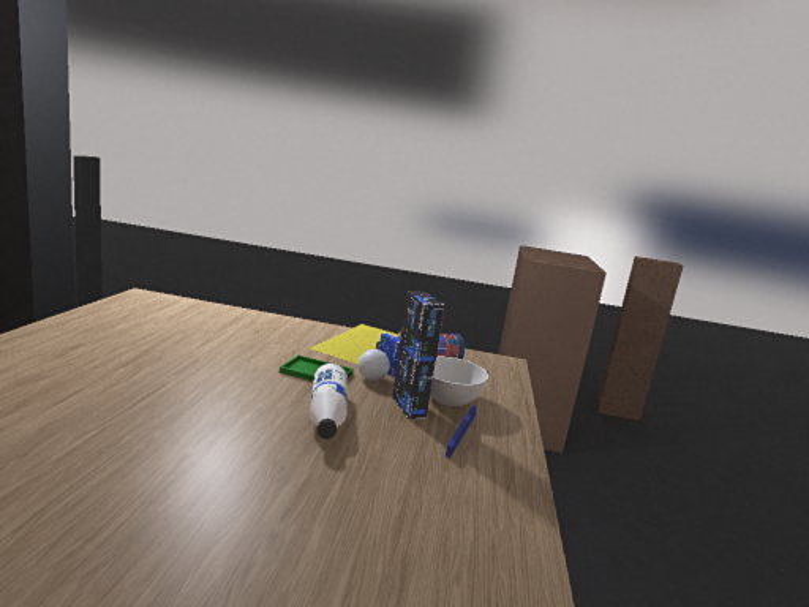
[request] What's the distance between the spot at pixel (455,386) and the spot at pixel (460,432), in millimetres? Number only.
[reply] 115
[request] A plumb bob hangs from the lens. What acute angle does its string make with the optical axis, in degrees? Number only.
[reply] 75
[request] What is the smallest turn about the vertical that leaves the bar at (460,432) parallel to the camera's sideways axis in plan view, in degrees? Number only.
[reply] 69
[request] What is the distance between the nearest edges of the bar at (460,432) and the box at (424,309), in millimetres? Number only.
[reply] 71
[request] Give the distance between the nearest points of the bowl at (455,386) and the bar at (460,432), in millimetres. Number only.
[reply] 15
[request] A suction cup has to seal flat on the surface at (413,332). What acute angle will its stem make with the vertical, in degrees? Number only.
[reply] 89
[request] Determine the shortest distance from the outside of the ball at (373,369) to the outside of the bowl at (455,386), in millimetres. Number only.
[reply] 69
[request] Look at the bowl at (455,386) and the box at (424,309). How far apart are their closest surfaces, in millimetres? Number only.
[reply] 14
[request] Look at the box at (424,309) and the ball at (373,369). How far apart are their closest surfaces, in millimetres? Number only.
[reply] 54
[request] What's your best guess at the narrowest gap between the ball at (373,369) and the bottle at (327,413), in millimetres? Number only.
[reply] 68
